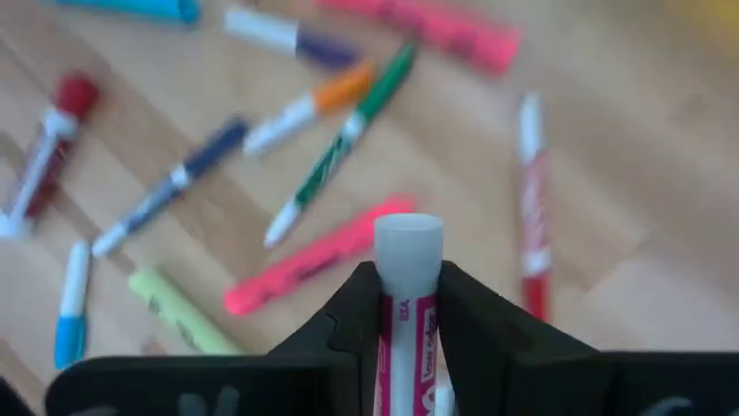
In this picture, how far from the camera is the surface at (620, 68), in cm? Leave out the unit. 19.1
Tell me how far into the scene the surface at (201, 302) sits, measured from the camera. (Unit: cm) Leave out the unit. 24.1
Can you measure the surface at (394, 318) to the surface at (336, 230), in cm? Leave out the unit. 12.9
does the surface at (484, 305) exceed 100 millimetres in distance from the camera No.
